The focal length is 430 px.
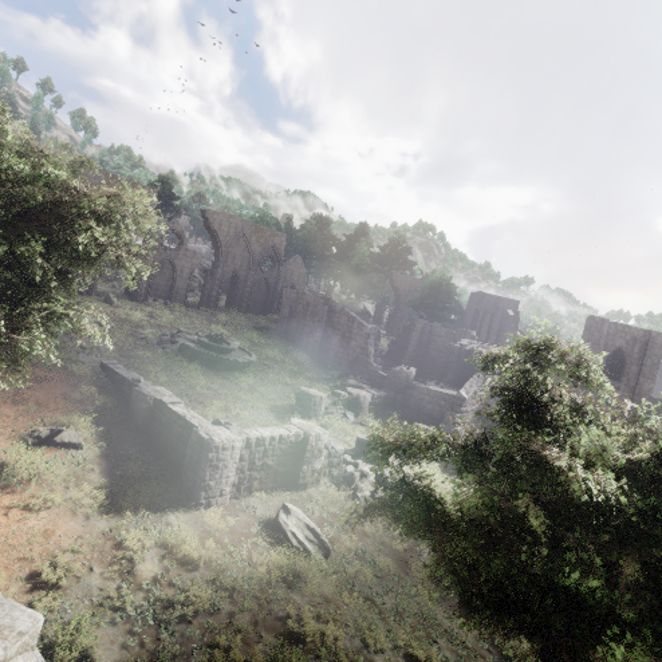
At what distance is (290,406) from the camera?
2629 centimetres

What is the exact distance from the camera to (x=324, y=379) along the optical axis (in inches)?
1346

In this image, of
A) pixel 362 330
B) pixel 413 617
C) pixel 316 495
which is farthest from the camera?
pixel 362 330

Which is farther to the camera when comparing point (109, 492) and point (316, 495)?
point (316, 495)

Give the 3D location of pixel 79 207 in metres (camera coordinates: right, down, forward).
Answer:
(-5.13, -2.53, 8.68)

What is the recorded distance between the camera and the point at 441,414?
1219 inches

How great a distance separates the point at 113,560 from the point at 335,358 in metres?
27.3

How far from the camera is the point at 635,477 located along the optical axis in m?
7.44

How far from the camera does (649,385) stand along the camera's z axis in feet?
118

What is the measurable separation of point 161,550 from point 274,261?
38.3m

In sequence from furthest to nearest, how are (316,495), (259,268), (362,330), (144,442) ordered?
(259,268) > (362,330) > (316,495) > (144,442)

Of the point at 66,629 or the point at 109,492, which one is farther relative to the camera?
the point at 109,492

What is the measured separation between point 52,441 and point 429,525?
1270cm

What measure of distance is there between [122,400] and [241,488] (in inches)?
298

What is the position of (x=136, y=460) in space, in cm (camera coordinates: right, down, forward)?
(-716, 475, 1598)

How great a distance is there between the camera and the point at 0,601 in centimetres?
557

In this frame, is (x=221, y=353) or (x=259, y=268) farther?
(x=259, y=268)

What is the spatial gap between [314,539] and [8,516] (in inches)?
354

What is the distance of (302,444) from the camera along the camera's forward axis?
1821cm

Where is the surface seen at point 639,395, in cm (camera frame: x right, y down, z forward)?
(2580, 543, 3598)

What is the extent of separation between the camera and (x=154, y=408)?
1795 cm

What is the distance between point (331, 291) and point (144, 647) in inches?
1841

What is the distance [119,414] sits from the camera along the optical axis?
18.4m
